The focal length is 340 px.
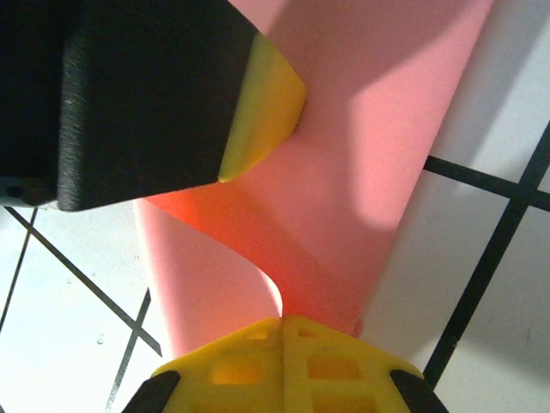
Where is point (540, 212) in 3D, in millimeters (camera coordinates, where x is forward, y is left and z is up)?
(78, -61, 0)

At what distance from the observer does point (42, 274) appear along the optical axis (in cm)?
17.9

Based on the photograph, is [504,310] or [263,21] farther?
[263,21]

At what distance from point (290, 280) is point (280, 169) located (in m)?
0.036

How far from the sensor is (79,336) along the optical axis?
15.9 centimetres

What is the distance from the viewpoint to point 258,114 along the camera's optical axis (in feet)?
0.263

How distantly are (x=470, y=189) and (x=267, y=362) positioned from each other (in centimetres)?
6.4

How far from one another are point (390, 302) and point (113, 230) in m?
0.121

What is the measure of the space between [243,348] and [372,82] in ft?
0.263

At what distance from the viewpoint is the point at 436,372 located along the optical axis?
86mm

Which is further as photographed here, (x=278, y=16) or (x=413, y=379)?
(x=278, y=16)

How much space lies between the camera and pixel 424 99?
0.300ft

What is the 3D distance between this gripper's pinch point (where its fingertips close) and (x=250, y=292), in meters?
0.023

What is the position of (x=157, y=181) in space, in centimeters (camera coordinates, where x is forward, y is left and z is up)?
(7.7, 2.7, 0.6)

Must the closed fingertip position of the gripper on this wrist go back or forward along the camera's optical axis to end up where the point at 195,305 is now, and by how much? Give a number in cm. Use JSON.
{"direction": "forward", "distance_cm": 2.7}

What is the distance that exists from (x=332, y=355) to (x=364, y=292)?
0.030 metres

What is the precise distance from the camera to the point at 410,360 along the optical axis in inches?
3.51

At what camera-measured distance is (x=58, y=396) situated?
16.4 centimetres

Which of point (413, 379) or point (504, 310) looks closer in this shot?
point (413, 379)

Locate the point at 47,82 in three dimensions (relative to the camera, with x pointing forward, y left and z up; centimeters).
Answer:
(6.4, 4.3, 2.4)

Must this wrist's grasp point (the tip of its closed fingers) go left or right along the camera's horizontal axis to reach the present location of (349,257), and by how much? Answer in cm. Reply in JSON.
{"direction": "right", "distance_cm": 2.0}

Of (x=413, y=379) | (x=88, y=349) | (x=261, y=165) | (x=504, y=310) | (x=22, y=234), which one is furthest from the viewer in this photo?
(x=22, y=234)

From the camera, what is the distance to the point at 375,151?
9.7 cm

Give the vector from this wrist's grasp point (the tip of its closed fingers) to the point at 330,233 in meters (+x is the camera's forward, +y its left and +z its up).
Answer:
(0.009, -0.015, 0.027)

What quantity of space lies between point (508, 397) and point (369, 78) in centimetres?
8.9

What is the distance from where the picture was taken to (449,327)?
8.5 centimetres

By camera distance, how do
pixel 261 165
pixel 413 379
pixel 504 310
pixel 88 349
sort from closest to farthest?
pixel 413 379
pixel 504 310
pixel 261 165
pixel 88 349
